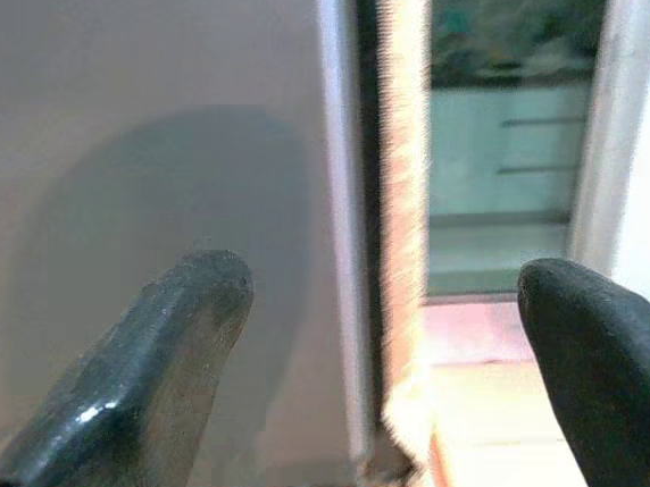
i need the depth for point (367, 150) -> ~0.209 meters.
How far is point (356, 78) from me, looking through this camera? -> ~0.195 meters.
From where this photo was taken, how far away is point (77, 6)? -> ~0.182 meters.
